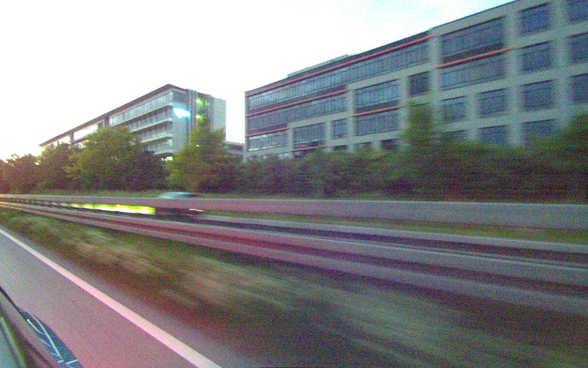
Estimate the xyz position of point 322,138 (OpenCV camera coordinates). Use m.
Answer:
(4.61, -6.02, 42.30)

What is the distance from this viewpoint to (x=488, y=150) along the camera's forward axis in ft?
75.8

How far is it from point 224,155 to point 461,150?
25882 millimetres

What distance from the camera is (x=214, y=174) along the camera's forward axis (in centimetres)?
3787

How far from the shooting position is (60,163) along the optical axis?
235 feet

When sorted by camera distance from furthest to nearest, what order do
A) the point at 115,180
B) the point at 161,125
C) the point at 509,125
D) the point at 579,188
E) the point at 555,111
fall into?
the point at 161,125
the point at 115,180
the point at 509,125
the point at 555,111
the point at 579,188

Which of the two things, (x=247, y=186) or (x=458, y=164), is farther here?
(x=247, y=186)

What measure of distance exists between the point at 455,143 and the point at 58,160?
291ft

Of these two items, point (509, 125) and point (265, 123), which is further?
point (265, 123)

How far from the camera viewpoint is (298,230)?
11.6 meters

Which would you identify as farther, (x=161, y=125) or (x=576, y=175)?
(x=161, y=125)

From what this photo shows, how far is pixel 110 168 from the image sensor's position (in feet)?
175

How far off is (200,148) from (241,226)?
2675 cm

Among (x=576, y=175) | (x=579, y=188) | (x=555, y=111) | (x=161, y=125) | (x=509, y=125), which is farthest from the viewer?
(x=161, y=125)

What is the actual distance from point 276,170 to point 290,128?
11830 millimetres

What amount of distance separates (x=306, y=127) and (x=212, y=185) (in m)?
15.6

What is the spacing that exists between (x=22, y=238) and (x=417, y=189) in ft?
78.4

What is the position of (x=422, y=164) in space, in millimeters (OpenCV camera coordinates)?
(9423, -1240, 21630)

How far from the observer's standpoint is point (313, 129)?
43.4 meters

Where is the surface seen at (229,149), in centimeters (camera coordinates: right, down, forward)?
(-757, -411, 3869)

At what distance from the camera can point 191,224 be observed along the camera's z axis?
13.3m

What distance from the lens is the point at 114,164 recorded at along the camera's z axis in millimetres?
53817

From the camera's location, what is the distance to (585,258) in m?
6.49
